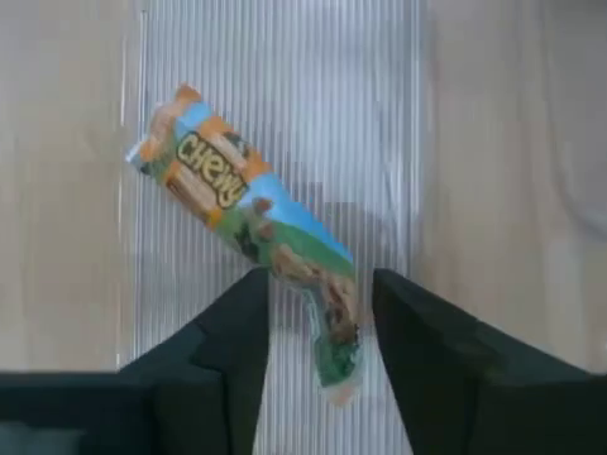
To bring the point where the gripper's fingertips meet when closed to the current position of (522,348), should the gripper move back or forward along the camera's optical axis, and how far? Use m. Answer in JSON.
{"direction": "back", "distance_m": 0.040}

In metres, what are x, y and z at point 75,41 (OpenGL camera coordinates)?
(-0.109, 0.089, -0.187)

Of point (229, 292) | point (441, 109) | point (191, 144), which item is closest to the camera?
point (229, 292)

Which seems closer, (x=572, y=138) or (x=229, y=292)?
(x=229, y=292)

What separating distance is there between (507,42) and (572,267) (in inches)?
3.84

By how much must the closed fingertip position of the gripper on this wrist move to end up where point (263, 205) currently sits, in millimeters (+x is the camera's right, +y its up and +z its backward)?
(-19, 26, -36)

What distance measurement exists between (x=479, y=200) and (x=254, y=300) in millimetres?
125

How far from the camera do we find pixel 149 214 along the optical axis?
0.592 ft

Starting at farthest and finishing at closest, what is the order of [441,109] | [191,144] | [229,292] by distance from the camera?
[441,109] > [191,144] > [229,292]

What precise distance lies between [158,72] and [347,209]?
0.348ft

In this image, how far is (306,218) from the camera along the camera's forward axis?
0.486 ft

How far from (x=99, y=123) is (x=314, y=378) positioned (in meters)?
0.151

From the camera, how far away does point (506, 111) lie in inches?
6.87

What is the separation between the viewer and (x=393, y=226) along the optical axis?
175 millimetres

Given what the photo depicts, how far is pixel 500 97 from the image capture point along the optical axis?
175mm

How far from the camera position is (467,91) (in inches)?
6.90

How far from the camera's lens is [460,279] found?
6.84 inches

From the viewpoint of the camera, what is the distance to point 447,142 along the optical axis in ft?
0.575

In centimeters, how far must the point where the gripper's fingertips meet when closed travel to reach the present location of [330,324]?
3.7

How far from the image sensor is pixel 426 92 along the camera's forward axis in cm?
17.6

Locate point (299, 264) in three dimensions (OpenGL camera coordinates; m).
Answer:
(-0.002, -0.013, -0.142)

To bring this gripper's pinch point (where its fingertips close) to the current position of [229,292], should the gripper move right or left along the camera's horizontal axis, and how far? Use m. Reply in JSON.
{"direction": "left", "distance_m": 0.021}

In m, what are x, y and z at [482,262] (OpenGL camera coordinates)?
(0.074, -0.014, -0.173)

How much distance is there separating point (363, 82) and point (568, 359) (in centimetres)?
14.3

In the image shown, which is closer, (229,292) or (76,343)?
(229,292)

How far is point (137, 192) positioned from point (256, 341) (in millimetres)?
124

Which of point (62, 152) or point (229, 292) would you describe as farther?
point (62, 152)
